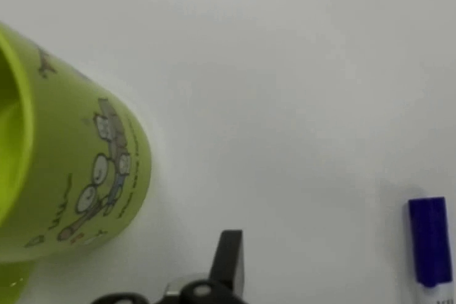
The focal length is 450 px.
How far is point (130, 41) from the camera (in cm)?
22.2
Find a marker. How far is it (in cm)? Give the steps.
Pixel: (426, 210)
Edges: (416, 273), (452, 270)
Size in pixels = √((452 - 416)² + (273 - 270)²) = 36 px
Physical size ≈ 1.5 cm
Distance from the camera = focal length × physical size / size in pixels = 450 × 1.5 / 36 = 18.8 cm
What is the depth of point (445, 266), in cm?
19.4
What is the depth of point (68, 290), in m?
0.22
